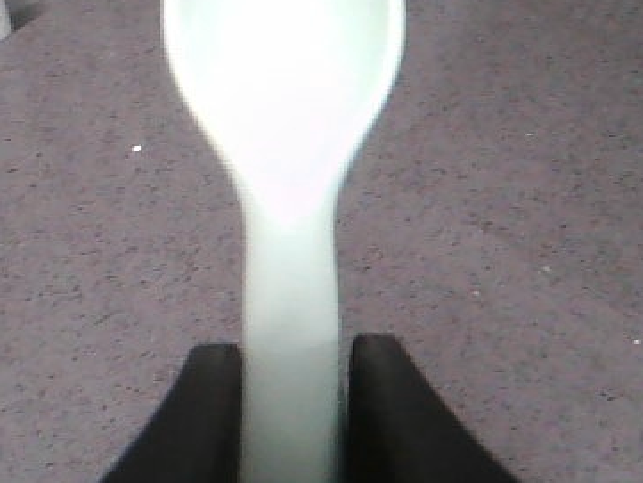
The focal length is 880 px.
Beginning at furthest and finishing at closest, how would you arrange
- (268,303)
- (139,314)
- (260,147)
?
1. (139,314)
2. (260,147)
3. (268,303)

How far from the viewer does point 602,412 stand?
19.44 inches

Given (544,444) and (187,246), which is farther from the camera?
(187,246)

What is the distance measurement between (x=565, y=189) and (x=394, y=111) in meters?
0.131

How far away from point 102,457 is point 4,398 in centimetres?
7.0

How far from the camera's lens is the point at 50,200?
1.919 feet

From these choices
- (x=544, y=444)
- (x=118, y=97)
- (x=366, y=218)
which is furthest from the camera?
(x=118, y=97)

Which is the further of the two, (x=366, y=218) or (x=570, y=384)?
(x=366, y=218)

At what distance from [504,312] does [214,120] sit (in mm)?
418

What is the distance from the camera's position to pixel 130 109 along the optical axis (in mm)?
638

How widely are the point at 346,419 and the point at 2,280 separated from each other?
470 millimetres

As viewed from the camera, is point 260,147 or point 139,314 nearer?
point 260,147

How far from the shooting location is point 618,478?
47.2 cm

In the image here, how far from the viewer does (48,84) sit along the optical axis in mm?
657

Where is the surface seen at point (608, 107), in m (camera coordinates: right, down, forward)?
(0.203, -0.095, 0.635)

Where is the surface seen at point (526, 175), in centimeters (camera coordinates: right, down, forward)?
(13.7, -4.4, 59.7)

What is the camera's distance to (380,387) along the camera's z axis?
0.339ft

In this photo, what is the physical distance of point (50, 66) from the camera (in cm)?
66.9

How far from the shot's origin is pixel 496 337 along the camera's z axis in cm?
52.2

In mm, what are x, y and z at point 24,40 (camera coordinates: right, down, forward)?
(-237, -160, 690)

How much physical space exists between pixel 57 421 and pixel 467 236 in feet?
0.882

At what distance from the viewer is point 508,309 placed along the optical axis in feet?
1.750

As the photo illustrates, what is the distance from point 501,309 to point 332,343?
1.437ft
